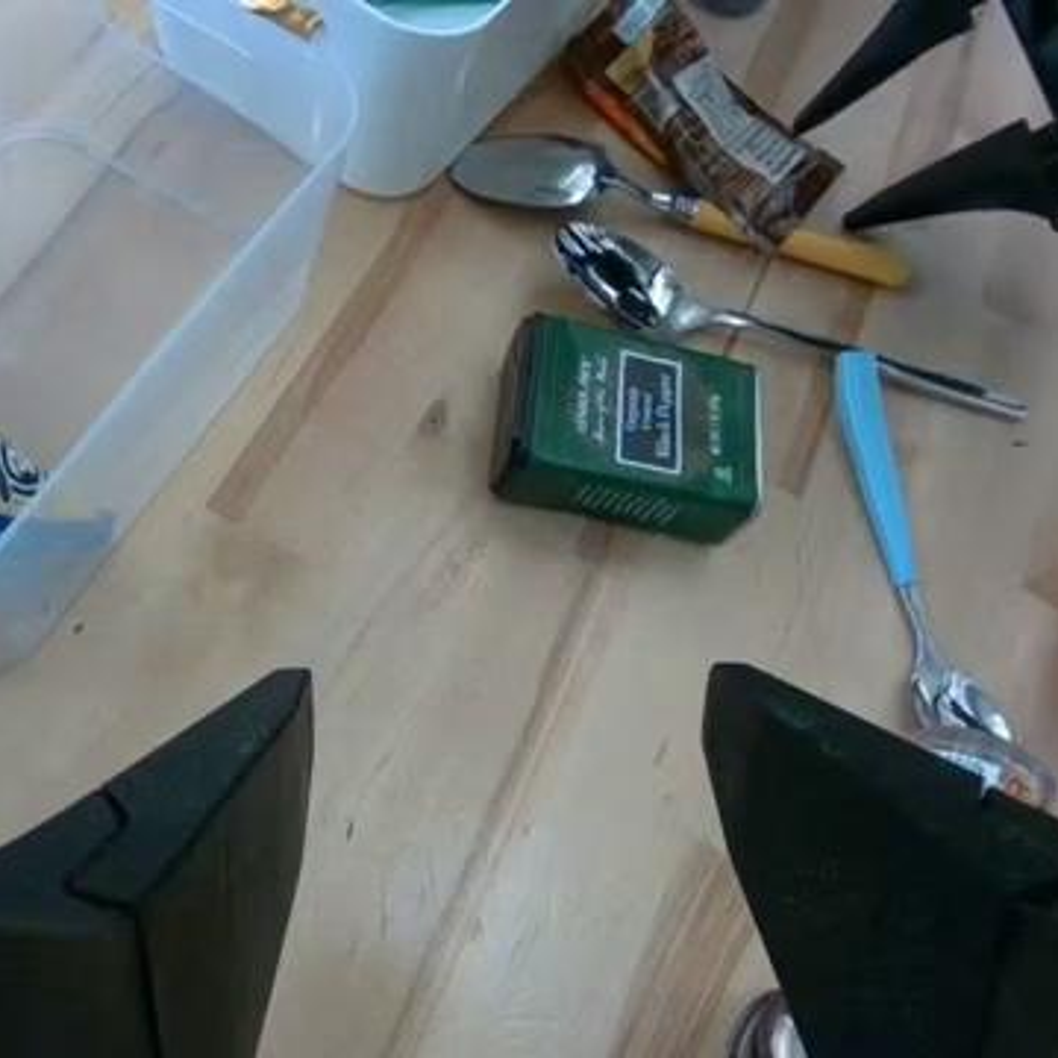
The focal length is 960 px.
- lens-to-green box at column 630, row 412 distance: 30.3 cm
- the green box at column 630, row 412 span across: 8.5 cm
